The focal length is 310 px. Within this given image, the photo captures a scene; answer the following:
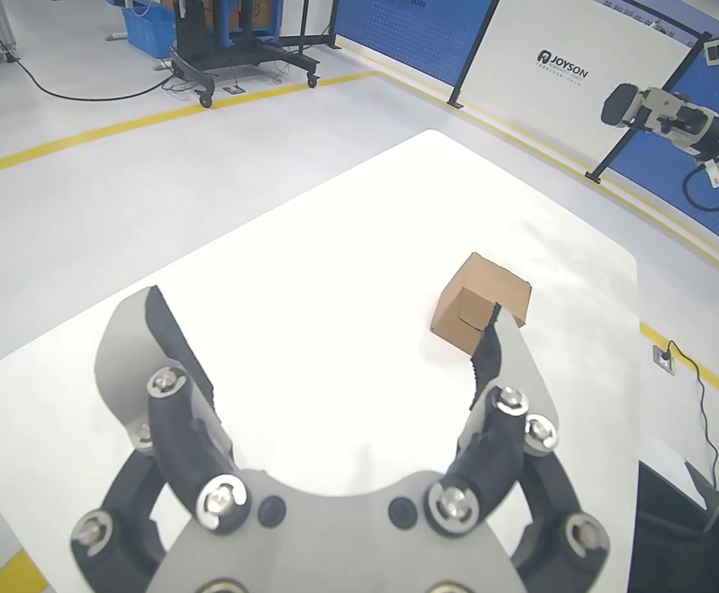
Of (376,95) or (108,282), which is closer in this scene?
(108,282)

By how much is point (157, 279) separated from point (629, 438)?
0.62 meters

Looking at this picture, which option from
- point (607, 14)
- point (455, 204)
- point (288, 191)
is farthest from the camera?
point (607, 14)

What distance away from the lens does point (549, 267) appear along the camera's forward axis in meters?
0.58

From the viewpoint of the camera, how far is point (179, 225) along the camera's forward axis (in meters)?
1.19

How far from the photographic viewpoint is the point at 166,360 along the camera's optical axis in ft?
0.25

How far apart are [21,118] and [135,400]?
2.27 meters

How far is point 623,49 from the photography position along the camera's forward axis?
6.810 ft

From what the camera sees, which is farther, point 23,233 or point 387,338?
point 23,233

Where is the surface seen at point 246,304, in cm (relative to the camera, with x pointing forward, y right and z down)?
(34.4, -12.9, 1.0)

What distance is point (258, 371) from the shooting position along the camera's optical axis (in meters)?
0.30

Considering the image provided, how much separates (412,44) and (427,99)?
0.57 metres

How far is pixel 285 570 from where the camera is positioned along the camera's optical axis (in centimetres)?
4.8

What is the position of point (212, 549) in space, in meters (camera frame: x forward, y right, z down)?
(0.049, -0.025, 0.044)

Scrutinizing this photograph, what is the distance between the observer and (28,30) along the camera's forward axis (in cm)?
197.0

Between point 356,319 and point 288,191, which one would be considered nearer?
point 356,319

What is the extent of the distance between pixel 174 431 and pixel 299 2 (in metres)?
3.76

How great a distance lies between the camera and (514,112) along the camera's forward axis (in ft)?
9.00

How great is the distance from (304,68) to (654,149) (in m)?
2.77

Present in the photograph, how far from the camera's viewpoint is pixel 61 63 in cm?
173.7

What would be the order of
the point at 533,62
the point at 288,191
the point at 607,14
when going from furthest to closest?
the point at 533,62, the point at 607,14, the point at 288,191

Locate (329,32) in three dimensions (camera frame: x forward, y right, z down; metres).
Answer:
(3.182, -0.312, -2.862)

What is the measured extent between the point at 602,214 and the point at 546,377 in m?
2.52
